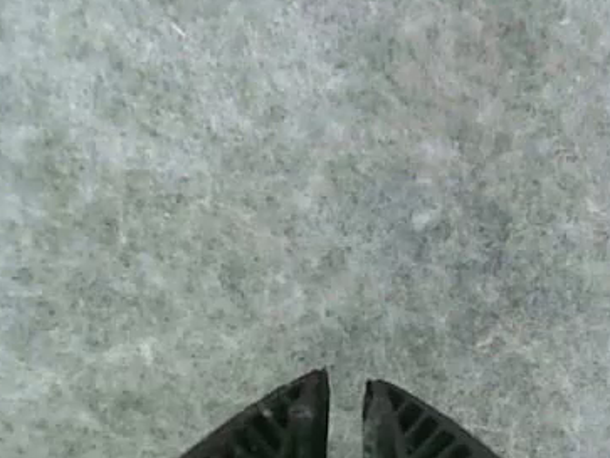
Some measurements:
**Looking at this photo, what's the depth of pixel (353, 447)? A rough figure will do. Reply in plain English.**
Around 14 centimetres.

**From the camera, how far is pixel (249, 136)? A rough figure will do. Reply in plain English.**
Somewhere near 15 centimetres.

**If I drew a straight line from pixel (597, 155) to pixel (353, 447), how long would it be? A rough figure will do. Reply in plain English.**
Somewhere around 8 centimetres.

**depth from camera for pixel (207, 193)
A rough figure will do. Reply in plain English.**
Somewhere near 14 centimetres.

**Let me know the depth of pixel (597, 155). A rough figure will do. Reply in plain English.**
About 16 centimetres from the camera.

